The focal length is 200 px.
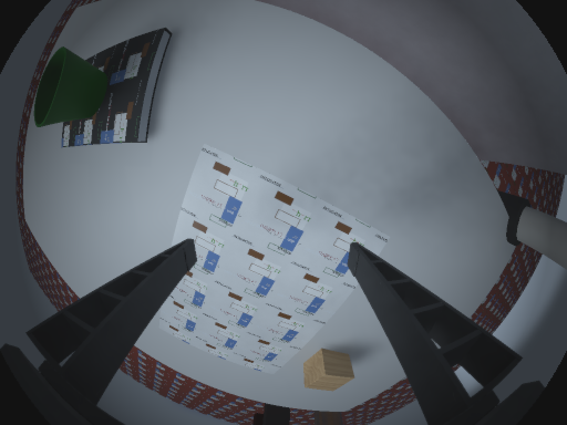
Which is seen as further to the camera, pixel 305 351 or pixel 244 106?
pixel 305 351

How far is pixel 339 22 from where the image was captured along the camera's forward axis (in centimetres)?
27.6

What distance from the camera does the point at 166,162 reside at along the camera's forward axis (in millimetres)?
171

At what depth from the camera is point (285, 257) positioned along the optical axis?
19.5cm

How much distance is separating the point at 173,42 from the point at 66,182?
27.7cm

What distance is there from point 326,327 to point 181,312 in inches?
7.85

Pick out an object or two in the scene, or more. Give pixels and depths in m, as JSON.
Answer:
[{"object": "book", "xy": [123, 92], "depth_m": 0.134}, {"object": "block", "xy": [328, 370], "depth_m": 0.198}]

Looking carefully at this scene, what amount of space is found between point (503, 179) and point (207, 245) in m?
2.15

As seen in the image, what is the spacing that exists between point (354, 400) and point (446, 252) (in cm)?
43.5

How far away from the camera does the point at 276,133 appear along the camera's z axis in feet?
0.54

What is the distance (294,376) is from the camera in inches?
10.31

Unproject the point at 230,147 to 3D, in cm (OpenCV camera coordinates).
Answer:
(-4.8, -5.9, 16.8)

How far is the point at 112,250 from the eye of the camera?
0.20 metres

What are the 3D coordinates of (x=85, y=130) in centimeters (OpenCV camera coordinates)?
(-25.3, -10.6, 14.2)

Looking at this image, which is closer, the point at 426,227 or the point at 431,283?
the point at 426,227

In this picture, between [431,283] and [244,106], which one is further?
[431,283]

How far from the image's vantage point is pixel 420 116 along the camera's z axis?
152mm

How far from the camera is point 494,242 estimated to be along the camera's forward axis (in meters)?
0.19
